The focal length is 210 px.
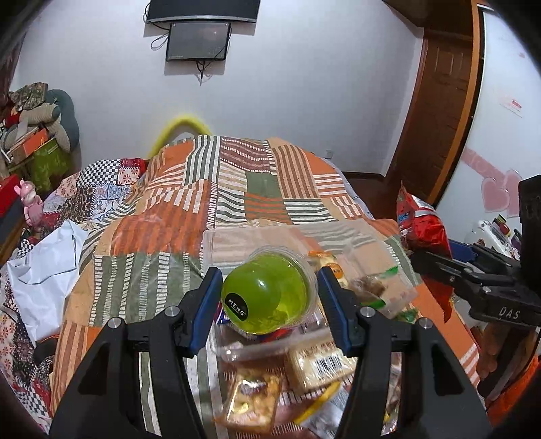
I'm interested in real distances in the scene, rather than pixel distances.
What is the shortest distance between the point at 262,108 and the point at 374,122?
3.828 feet

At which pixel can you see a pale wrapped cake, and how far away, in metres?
(320,366), 0.172 metres

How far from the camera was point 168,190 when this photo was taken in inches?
19.02

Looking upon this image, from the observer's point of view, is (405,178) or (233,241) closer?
(233,241)

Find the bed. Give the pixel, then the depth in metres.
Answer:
(189, 209), 0.445 metres

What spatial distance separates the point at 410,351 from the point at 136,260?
32.8 cm

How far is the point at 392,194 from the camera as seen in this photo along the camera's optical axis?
2.004 metres

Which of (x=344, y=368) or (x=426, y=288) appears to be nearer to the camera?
(x=344, y=368)

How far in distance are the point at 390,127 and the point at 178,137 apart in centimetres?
206.8

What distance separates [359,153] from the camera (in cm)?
196.0

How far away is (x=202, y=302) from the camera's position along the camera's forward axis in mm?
81

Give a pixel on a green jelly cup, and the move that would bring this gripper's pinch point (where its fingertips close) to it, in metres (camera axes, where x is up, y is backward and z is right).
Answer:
[268, 293], offset (-0.004, 0.028, -0.001)

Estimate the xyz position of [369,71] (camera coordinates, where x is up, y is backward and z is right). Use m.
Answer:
(1.323, -1.365, 0.886)

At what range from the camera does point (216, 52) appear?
0.966 meters

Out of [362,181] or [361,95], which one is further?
[362,181]

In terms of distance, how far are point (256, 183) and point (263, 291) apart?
524 millimetres

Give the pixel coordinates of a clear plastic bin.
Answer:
(388, 256)

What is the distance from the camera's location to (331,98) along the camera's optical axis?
1476 millimetres

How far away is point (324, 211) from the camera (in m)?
0.583

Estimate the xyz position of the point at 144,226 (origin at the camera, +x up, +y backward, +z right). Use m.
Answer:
(-0.014, -0.310, -0.218)

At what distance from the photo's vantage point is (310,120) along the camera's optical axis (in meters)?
1.572
